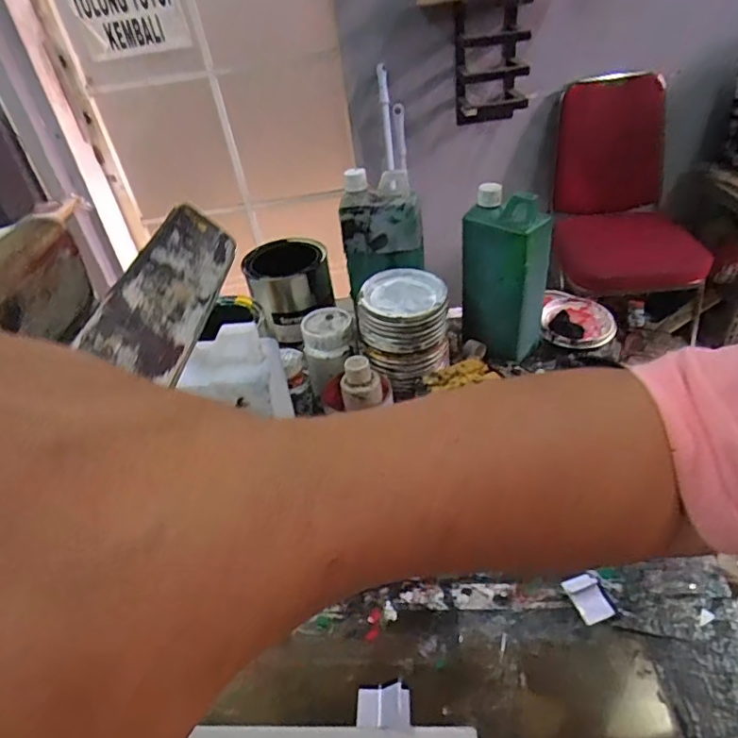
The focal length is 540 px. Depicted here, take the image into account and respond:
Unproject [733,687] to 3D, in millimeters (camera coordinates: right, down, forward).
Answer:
(273, 238, 407)

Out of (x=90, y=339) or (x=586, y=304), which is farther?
(x=586, y=304)

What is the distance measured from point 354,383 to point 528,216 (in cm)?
29.1

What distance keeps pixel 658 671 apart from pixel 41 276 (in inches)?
19.36

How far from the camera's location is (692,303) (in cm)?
195.1

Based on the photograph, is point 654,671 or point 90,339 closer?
point 90,339

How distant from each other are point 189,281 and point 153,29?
1.899m

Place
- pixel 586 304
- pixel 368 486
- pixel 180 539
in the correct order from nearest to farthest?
pixel 180 539
pixel 368 486
pixel 586 304

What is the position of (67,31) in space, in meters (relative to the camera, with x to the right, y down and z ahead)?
(-0.932, -1.043, 1.682)

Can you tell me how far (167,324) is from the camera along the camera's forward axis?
0.180m

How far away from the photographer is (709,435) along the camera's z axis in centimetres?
23.0

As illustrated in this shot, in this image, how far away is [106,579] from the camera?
0.281 feet

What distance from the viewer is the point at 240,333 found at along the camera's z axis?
0.432 metres

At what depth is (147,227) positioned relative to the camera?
7.002ft

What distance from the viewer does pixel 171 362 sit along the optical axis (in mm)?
173

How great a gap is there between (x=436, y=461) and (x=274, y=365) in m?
0.320

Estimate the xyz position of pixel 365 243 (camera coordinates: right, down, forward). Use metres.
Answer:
(-0.004, -0.151, 0.658)

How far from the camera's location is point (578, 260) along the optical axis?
1433mm

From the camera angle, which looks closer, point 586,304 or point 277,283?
point 277,283

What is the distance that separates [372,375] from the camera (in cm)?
59.6

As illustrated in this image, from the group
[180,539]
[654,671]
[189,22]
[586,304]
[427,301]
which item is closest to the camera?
[180,539]

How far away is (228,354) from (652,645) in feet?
1.356

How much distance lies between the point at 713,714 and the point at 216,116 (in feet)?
6.499
